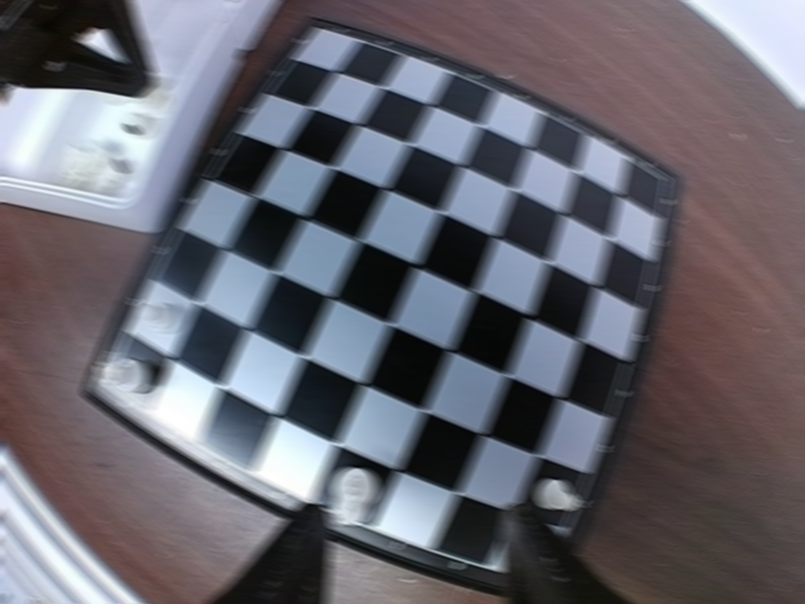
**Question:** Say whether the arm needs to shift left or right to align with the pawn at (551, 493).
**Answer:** right

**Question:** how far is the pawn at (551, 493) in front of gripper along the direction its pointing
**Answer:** roughly 7.2 centimeters

